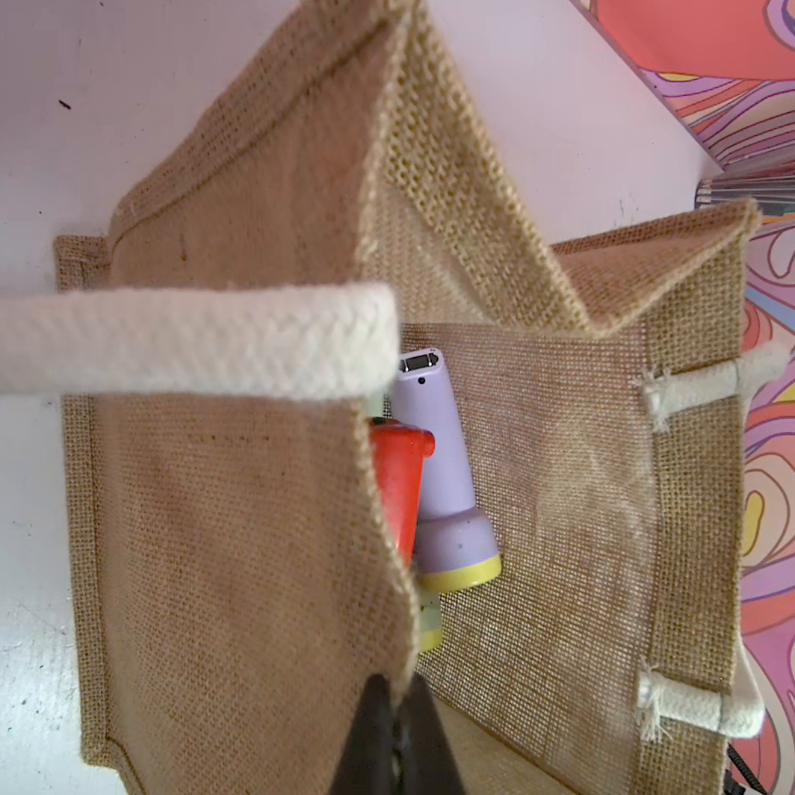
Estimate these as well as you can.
Query: Determine how far the end effector tips are from the lilac flashlight near [456, 550].
Result: 0.174 m
